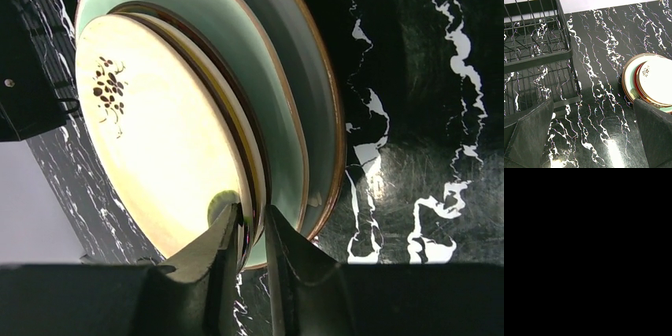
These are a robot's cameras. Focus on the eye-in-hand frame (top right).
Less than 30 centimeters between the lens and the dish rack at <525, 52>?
no
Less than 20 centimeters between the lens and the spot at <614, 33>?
no
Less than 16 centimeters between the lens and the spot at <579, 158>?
no
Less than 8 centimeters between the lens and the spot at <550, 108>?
no
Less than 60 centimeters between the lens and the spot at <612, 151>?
yes
